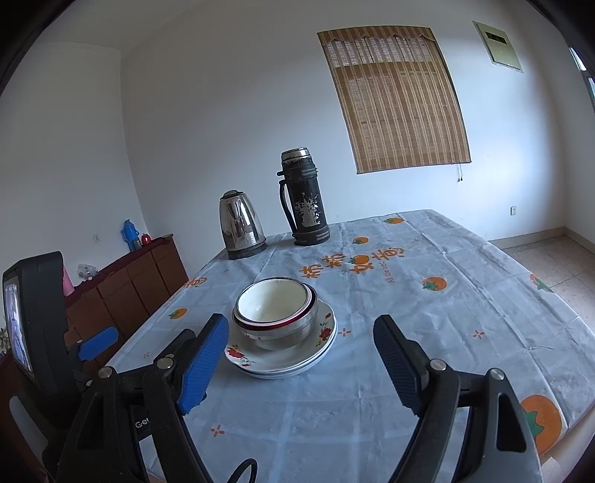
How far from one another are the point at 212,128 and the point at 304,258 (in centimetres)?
195.5

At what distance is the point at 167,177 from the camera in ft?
7.104

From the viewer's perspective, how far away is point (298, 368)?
0.258m

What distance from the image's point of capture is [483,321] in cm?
26.4

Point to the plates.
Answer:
[282, 362]

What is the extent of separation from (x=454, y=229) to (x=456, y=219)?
1.621 meters

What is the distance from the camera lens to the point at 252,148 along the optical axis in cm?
192.4

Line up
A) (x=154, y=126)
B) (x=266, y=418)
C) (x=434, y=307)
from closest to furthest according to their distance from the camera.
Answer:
(x=266, y=418), (x=434, y=307), (x=154, y=126)

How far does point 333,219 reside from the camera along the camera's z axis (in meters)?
2.067

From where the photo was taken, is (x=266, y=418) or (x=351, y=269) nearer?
(x=266, y=418)

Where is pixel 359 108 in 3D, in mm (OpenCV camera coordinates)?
(523, -1301, 1668)

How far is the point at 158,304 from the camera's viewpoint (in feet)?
6.751

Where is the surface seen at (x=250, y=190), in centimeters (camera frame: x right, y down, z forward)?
(-47.5, -62.0, 208.7)

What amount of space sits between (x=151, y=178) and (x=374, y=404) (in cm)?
293.6

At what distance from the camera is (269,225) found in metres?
2.190

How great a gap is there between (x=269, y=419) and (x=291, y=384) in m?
0.061

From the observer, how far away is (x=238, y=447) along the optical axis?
18.8cm
